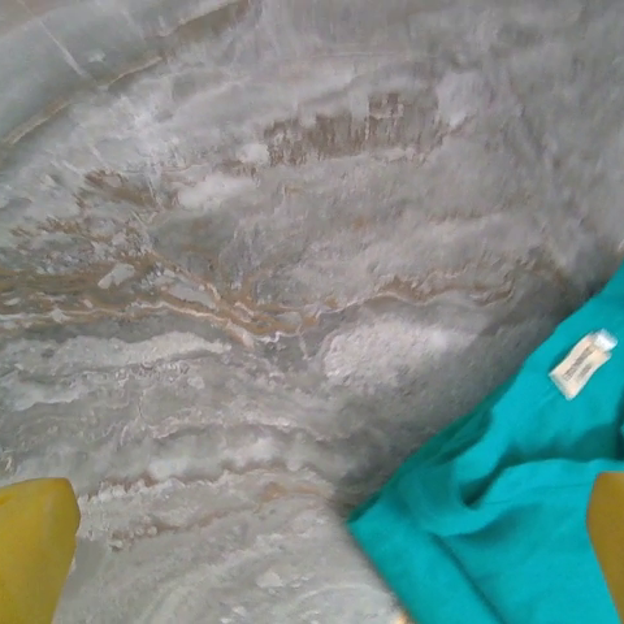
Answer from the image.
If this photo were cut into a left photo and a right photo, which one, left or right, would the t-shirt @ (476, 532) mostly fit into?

right

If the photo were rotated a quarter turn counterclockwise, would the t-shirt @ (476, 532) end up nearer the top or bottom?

top

